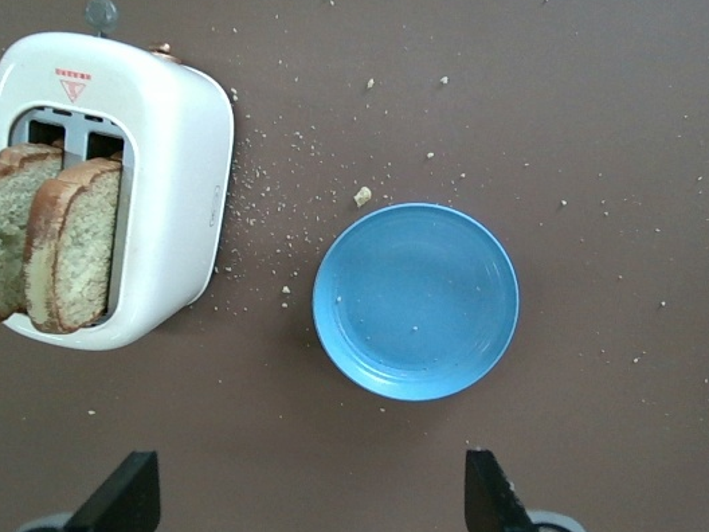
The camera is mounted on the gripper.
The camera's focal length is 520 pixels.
In a list sorted by increasing x-coordinate, would an object exactly at the image centre come before or after the toaster? Answer: after
To push the toaster toward the gripper, which side of it should your hand go on, right or left, as seen from the camera? Answer: left
